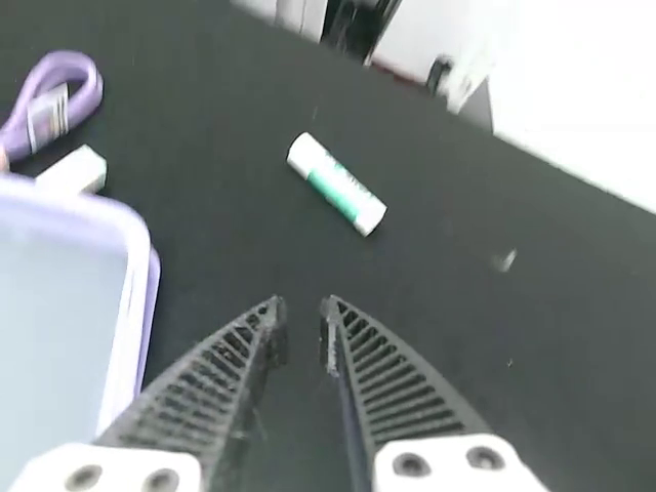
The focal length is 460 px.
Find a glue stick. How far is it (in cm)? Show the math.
Position in the image: (336, 182)
Edges: (293, 142), (378, 225)
Apparent size = √((378 - 293)² + (225 - 142)²) = 119 px
True size ≈ 8.4 cm
Distance = focal length · true size / apparent size = 460 · 8.4 / 119 = 32.5 cm
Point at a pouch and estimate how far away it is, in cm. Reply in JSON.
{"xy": [63, 297], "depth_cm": 22.4}
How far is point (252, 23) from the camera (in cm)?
40.5
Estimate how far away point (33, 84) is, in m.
0.267
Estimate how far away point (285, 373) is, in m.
0.247
